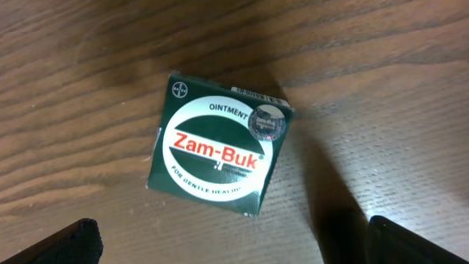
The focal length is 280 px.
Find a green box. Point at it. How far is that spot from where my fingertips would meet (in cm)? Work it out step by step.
Where the fingertips would meet: pixel (223, 231), depth: about 9.5 cm
Green box: pixel (225, 123), depth: about 13.7 cm
Ahead = object depth - fingertip depth = 13.7 - 9.5 = 4.2 cm
Right of the fingertips: about 0.1 cm
Down from the fingertips: about -3.8 cm
Straight-line distance = sqrt(ahead^2 + right^2 + down^2) = sqrt(4.2^2 + 0.1^2 + (-3.8)^2) = 5.7 cm
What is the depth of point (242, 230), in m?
0.183
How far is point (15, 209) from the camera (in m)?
0.200
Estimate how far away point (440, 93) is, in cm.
14.7
